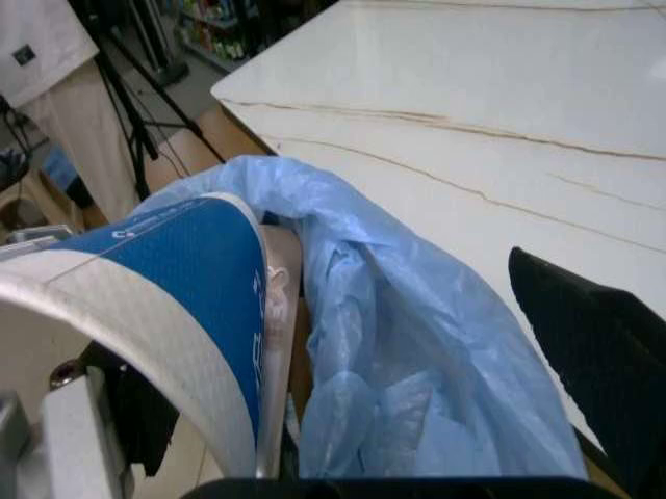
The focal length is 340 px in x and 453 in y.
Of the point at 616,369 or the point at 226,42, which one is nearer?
the point at 616,369

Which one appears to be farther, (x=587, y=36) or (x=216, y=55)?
(x=216, y=55)

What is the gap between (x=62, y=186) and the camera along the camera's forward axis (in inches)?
86.15

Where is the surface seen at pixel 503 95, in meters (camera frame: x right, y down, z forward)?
(0.239, -0.161, 0.466)

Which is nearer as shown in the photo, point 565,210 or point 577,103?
point 565,210

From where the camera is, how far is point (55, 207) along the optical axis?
2.00 metres

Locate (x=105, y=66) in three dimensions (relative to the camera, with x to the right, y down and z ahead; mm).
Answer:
(-753, -458, 1108)

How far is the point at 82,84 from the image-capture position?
3.380 ft

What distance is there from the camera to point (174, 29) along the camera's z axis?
12.822 ft

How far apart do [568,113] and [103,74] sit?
1.29 meters

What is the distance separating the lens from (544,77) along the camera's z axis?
1.521ft

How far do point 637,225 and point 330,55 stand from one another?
0.57 m

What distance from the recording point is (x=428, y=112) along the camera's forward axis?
1.610ft

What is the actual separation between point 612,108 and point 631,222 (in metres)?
0.15

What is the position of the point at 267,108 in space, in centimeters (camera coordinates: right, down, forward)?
(-12.2, -20.3, 64.4)

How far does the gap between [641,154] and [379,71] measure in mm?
391

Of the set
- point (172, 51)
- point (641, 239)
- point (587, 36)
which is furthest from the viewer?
point (172, 51)

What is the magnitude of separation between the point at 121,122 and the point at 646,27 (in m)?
1.41

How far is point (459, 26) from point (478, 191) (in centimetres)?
36.9

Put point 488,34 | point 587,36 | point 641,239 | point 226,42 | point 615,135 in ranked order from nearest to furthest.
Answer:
point 641,239 → point 615,135 → point 587,36 → point 488,34 → point 226,42

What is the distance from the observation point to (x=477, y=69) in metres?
0.52

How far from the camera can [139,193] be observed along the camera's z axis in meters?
1.31

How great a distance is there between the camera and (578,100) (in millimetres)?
418
